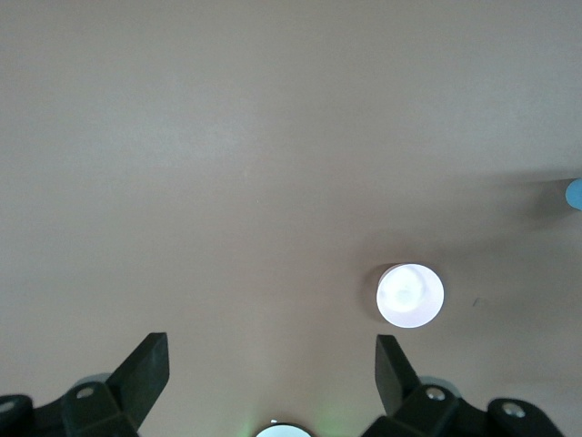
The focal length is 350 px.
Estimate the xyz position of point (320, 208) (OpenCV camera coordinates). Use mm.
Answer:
(49, -26, 648)

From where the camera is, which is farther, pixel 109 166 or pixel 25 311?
pixel 25 311

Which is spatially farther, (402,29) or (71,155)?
(71,155)

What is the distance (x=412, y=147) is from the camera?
626 mm

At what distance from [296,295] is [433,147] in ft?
1.211

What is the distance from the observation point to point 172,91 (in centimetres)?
61.9

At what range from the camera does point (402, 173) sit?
63.4 cm

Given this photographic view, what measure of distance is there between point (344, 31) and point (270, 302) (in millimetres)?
504

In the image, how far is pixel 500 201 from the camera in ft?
2.092

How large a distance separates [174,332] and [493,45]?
0.782 m

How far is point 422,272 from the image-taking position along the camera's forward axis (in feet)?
2.138

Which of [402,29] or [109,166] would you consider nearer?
[402,29]

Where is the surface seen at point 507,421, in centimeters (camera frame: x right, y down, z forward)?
(5.6, 5.2, 9.1)

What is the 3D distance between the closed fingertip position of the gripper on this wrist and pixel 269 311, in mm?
532

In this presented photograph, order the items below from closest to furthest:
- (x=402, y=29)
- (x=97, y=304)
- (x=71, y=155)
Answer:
(x=402, y=29)
(x=71, y=155)
(x=97, y=304)

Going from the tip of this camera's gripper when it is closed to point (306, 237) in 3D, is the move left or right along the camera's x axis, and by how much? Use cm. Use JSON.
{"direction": "right", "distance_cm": 3.3}

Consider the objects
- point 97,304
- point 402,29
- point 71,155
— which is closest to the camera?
point 402,29

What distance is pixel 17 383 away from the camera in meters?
0.724

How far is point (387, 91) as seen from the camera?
2.003 ft

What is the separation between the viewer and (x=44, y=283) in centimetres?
68.6

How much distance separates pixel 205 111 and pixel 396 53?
346mm

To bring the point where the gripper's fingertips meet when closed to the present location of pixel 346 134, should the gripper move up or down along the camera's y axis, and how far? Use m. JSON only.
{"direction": "up", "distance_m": 0.218}

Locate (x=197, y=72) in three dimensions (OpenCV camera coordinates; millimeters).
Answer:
(-168, -262, 613)

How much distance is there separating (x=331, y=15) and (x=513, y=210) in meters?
0.473

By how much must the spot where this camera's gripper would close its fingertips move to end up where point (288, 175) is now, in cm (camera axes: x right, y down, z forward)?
(0.1, -14.7, 47.5)

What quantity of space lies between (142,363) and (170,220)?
22.20 inches

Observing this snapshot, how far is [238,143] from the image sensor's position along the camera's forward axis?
24.87 inches
